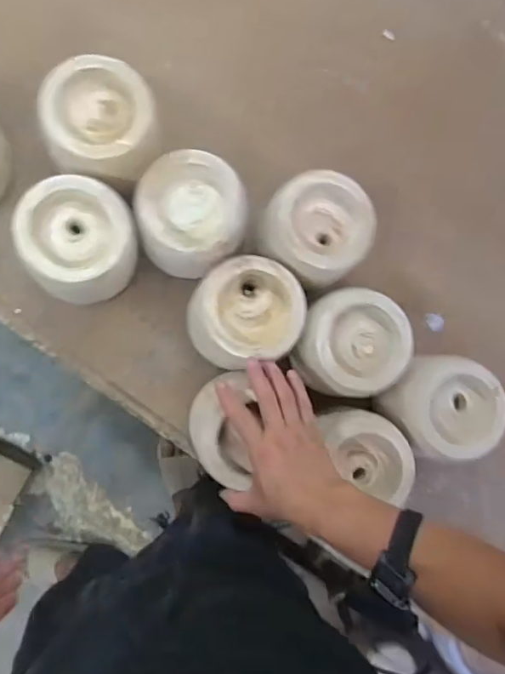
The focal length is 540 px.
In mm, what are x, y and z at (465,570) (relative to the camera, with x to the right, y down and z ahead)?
(188, 209, 479)

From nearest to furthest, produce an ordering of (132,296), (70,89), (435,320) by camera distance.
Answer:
(70,89) → (132,296) → (435,320)

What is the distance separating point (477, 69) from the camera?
2.572ft

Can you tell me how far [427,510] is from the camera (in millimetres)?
743

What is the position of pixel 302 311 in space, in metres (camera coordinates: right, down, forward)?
(0.057, -0.027, 0.632)

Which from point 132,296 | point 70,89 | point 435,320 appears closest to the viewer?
point 70,89

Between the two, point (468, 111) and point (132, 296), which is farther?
point (468, 111)

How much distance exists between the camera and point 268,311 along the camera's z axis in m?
0.658

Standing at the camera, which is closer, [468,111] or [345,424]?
[345,424]

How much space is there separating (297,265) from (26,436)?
90.0 cm

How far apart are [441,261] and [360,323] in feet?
0.750

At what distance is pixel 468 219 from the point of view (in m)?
0.797

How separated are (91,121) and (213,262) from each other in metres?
0.212

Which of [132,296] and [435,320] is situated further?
[435,320]

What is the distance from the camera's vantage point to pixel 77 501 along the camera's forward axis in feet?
4.136

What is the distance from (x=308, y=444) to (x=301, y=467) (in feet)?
0.088

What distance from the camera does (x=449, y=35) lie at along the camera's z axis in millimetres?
795

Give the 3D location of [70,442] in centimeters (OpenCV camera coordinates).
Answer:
(-43.7, 25.7, 127.8)

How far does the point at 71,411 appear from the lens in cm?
128.1

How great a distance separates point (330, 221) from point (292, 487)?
0.315 meters

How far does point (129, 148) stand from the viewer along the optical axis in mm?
619

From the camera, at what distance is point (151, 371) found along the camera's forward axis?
2.336ft

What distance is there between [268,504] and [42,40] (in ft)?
2.211
